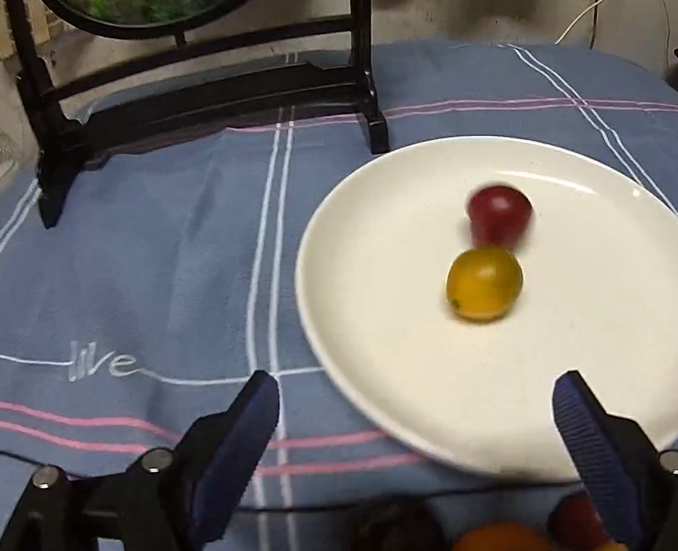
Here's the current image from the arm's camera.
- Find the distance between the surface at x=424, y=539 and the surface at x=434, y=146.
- 10.1 inches
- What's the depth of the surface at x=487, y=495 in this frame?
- 6.5 inches
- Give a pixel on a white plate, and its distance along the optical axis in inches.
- x=609, y=377, 7.4 inches
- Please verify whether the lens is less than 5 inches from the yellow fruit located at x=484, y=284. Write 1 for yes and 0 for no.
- 0
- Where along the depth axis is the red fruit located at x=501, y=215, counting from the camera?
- 9.2 inches
